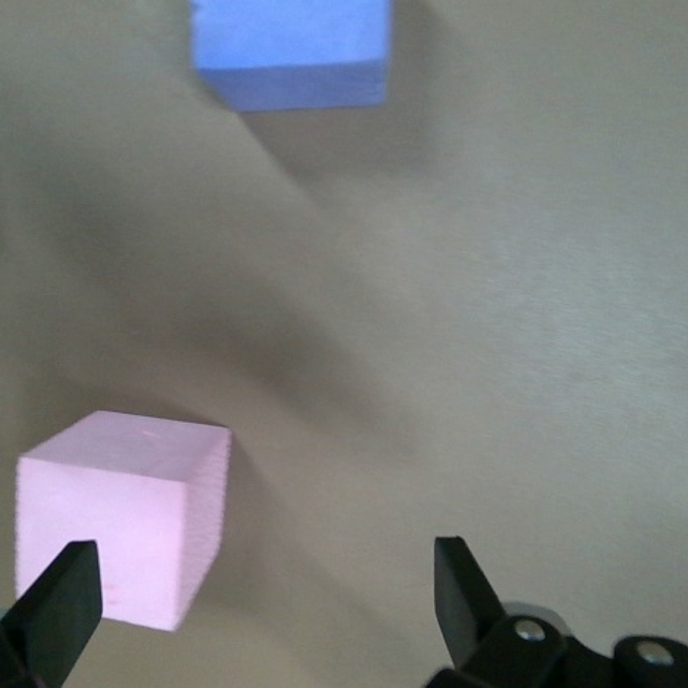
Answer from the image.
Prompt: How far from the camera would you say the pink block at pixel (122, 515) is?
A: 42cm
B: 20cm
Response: B

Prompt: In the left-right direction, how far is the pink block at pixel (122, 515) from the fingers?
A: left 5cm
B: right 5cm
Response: A

